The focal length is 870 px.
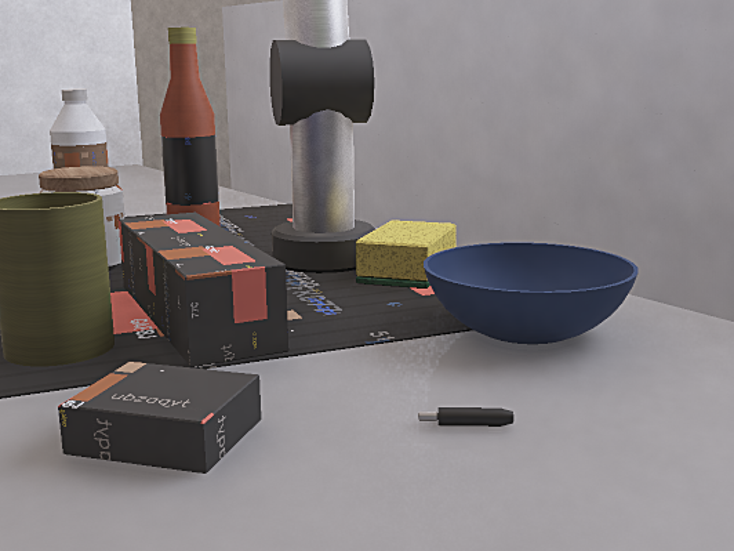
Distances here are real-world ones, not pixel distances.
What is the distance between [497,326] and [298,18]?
0.373 metres

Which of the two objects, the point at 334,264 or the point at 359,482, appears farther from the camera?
the point at 334,264

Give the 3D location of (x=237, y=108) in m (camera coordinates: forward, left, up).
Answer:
(1.755, 0.260, 0.336)

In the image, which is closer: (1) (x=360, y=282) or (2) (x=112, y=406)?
(2) (x=112, y=406)

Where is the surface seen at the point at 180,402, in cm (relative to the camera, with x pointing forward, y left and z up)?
(45.4, 9.7, -6.6)

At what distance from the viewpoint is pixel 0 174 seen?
5.085 ft

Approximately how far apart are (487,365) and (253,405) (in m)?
0.174

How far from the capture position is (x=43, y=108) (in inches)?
61.78

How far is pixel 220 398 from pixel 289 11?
18.44 inches

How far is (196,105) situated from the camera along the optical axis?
95.1 cm

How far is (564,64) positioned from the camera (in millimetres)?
1038

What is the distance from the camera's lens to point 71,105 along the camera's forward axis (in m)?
1.074

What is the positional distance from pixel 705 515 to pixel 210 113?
718mm

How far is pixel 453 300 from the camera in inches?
23.80

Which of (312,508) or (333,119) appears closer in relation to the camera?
(312,508)

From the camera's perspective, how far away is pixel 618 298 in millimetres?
594

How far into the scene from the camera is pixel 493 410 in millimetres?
485

